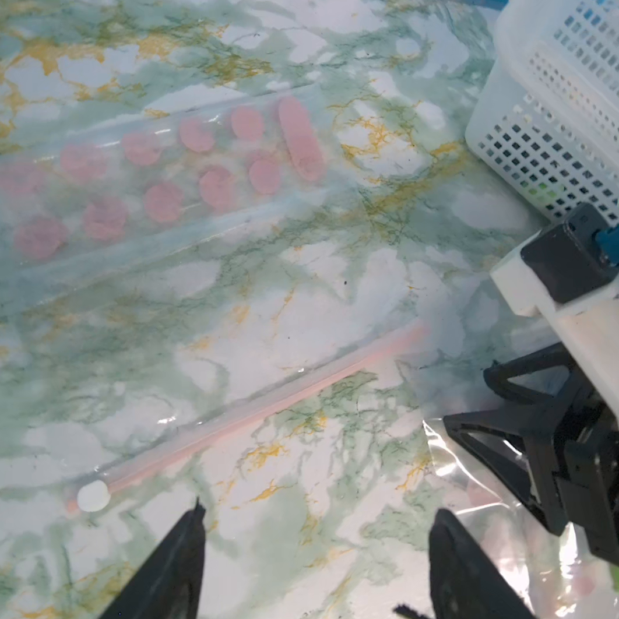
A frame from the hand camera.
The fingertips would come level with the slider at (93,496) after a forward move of 10 cm.
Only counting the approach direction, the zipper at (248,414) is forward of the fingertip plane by 15 cm.
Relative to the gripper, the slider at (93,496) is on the left.
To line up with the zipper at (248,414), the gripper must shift left.
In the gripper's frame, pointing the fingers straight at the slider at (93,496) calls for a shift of 13 cm to the left and 11 cm down.
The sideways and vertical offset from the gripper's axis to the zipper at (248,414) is 4 cm to the left and 9 cm down.
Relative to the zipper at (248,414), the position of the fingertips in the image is lower.
